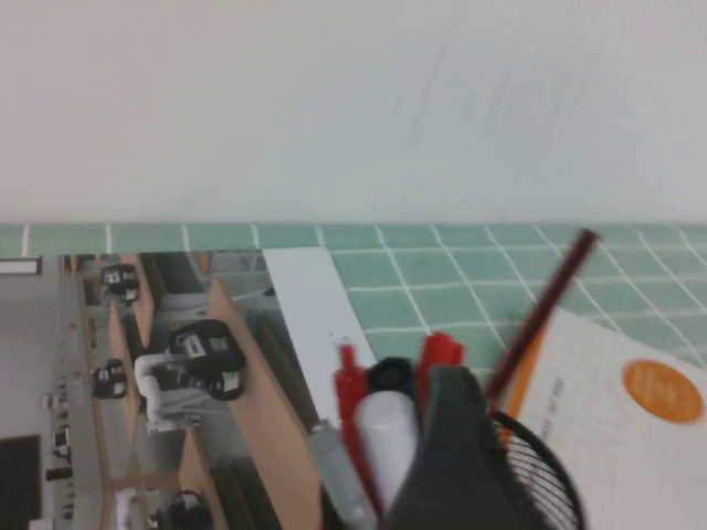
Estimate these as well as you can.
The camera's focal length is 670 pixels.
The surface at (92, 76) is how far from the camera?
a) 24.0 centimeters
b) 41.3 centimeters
b)
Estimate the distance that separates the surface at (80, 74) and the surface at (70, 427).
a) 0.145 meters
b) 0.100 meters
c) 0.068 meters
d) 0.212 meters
d)
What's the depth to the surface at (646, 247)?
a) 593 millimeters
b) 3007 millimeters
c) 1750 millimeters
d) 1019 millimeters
a)
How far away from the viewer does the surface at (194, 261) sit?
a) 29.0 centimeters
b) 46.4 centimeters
b)
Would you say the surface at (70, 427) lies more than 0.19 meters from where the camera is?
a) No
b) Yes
b)
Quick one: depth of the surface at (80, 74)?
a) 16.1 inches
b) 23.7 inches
a)
